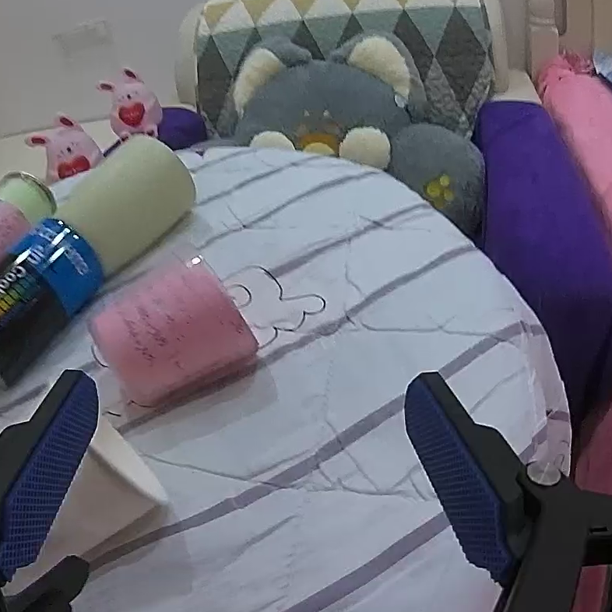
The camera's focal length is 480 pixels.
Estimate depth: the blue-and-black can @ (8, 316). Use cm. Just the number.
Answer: 26
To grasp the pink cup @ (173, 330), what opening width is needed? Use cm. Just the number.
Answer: 7
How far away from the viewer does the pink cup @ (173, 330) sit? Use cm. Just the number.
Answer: 22
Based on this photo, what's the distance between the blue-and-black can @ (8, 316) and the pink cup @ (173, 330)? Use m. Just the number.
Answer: 0.12
